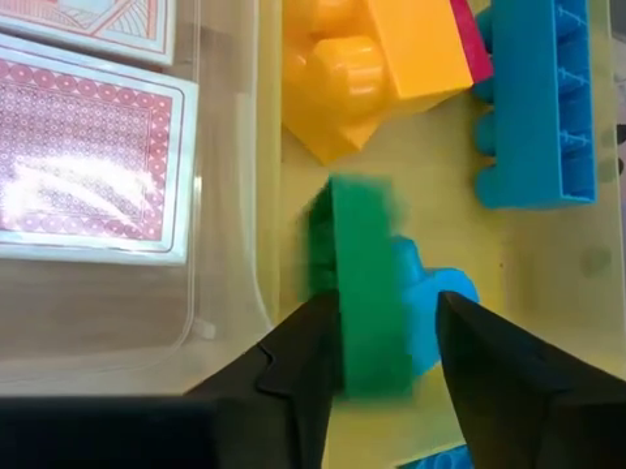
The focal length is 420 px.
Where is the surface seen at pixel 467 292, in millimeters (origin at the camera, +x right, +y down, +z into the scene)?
(71, 27, 189)

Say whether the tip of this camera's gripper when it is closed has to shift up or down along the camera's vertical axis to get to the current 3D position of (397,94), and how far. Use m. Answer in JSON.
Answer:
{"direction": "up", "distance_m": 0.068}

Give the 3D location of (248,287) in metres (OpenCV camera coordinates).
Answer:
(-0.027, 0.023, 0.184)

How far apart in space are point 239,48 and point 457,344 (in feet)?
0.519

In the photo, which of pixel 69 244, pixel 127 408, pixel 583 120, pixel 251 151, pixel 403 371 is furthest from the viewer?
pixel 583 120

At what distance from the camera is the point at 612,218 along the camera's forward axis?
0.199 meters

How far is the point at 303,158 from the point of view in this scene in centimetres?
19.8

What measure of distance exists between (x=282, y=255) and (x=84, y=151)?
0.278 feet

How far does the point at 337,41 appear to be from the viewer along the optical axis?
142mm

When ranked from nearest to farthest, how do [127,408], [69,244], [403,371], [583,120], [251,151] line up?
[127,408], [403,371], [69,244], [251,151], [583,120]

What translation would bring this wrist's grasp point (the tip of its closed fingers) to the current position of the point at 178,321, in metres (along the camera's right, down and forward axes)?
(-0.073, 0.014, 0.063)

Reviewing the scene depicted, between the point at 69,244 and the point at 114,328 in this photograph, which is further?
the point at 114,328

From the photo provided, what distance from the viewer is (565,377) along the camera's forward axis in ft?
0.192

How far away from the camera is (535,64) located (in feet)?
0.659

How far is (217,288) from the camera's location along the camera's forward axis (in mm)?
178

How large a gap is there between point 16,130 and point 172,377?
99 millimetres

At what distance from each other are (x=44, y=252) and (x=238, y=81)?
0.101 m

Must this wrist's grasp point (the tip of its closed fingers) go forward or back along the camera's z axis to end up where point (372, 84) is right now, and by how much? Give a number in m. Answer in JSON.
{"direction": "forward", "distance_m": 0.035}

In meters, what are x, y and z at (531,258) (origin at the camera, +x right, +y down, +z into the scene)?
(0.128, 0.014, 0.235)

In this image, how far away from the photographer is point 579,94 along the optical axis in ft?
0.668

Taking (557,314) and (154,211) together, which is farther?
(557,314)

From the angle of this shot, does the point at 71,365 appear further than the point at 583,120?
No

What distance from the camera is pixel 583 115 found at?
0.203 m

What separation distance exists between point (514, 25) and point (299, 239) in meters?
0.160

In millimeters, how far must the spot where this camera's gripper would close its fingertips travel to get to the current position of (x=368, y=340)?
21

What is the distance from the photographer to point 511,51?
21.4 centimetres

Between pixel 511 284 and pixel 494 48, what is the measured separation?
136mm
